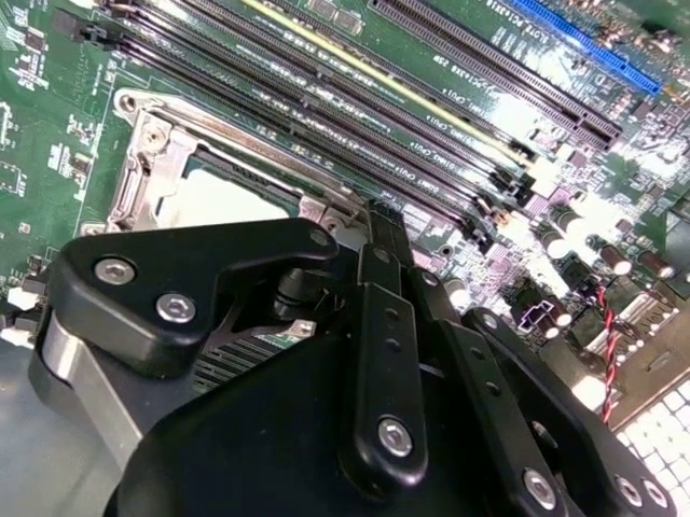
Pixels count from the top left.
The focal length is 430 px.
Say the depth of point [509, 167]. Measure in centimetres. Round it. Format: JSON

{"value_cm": 15}

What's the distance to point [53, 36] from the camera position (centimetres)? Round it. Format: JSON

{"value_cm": 14}

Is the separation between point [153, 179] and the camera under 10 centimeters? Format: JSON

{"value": false}

